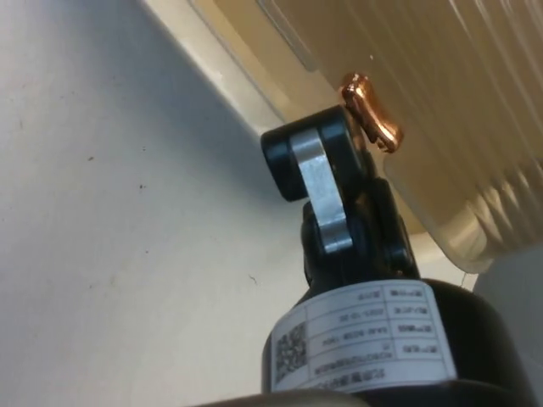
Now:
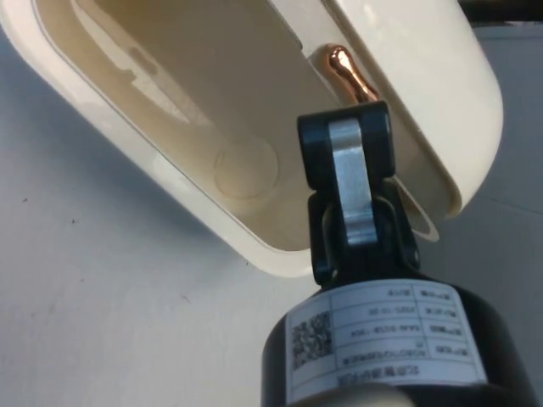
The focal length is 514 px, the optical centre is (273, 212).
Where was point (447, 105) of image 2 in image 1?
out of view
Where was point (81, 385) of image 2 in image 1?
[137, 365]
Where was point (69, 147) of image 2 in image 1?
[143, 103]
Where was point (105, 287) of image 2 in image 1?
[170, 262]
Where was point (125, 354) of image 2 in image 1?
[185, 335]
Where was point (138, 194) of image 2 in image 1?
[213, 161]
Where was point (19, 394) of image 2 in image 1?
[72, 371]
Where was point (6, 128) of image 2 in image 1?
[75, 76]
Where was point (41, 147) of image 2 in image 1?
[112, 100]
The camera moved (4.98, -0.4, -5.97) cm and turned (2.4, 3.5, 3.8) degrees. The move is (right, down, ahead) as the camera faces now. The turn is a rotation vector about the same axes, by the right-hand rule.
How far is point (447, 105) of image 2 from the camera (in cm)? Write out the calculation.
In image 1: out of view, so can't triangulate
Depth ~ 31.5 cm
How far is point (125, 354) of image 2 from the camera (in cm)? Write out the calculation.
In image 1: (185, 335)
Lens distortion: small
Corrected for the turn = (185, 335) rotated by (-2.4, -3.5, -3.8) degrees = (160, 366)
Disparity in x = 160 - 125 = 35 px
Pixels from centre = 160 - 273 = -113 px
Depth = (focal length * move right - pixels from centre * move ahead) / disparity = (514 * 4.98 - (-113) * (-5.97)) / 35 = (2559.72 - 674.61) / 35 = 1885.11 / 35 = 53.9 cm
